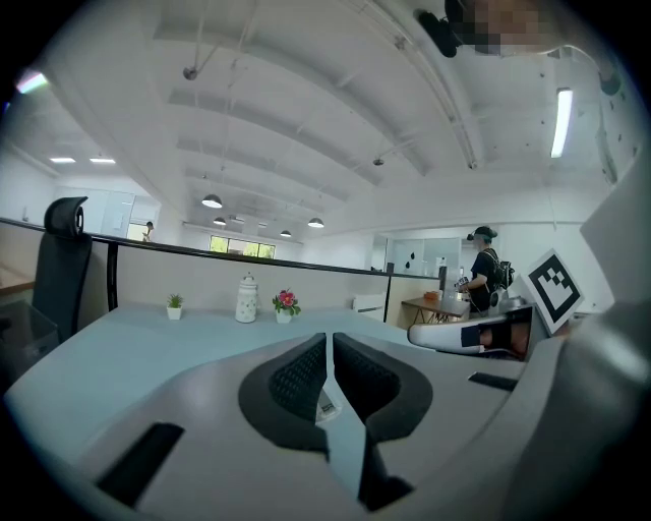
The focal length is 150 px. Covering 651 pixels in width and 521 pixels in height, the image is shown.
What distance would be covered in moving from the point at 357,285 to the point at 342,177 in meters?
3.993

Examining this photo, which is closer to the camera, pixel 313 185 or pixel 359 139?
pixel 359 139

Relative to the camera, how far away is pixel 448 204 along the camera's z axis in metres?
2.753

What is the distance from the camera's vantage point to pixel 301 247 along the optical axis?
6.957 m

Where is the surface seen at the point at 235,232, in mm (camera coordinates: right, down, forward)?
(-3530, -997, 5415)

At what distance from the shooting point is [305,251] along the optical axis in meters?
6.820

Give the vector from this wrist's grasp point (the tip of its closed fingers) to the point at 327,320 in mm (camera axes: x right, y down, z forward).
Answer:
(-6, 253, 619)

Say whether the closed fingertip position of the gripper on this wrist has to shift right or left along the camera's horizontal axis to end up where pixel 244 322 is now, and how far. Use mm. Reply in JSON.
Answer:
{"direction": "left", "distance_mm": 326}

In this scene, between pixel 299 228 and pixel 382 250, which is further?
pixel 299 228

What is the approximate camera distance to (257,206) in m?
5.449

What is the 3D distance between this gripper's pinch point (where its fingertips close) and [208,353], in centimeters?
42.1

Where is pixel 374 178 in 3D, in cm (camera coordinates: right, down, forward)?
(139.9, -231.8, 407.4)

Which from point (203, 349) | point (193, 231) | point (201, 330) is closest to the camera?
point (203, 349)

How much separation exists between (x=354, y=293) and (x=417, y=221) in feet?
10.550

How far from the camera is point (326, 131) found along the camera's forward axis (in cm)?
268.7

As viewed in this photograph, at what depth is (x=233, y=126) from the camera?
2323 millimetres

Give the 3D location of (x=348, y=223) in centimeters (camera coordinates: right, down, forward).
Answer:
(75.4, -121.3, 523.1)

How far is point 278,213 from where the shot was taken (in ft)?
19.452

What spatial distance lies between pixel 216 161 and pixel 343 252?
4827 millimetres

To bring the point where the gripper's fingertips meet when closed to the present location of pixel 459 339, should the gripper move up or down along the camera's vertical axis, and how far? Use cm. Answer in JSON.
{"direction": "down", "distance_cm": 1.8}

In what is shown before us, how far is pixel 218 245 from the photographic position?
5256mm

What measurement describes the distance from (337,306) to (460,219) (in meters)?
3.299

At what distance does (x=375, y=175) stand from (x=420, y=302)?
147.07 inches

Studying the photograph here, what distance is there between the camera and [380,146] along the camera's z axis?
2791 mm

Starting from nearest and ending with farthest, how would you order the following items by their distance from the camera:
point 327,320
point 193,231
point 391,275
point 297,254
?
point 327,320, point 391,275, point 193,231, point 297,254

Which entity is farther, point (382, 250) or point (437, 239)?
point (382, 250)

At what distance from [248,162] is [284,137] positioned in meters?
1.316
